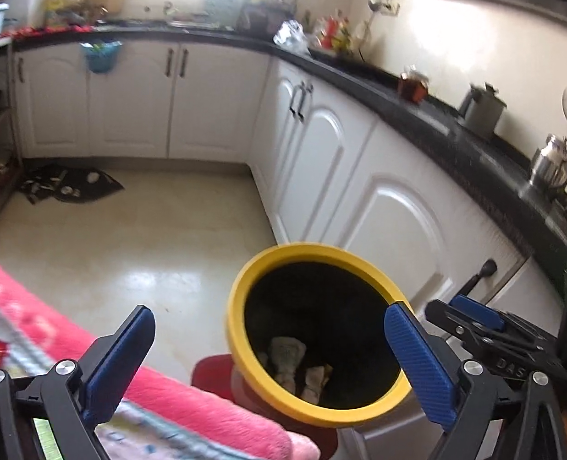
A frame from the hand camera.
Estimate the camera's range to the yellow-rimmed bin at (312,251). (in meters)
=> 0.430 meters.
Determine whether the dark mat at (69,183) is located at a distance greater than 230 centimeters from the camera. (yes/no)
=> No.
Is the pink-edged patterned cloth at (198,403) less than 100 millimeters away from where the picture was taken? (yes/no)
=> No.
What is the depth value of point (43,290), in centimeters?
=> 68.3 centimeters.
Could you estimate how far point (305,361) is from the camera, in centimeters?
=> 52.1 centimeters.
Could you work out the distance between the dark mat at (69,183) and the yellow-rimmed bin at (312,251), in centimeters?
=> 127.3 centimeters.
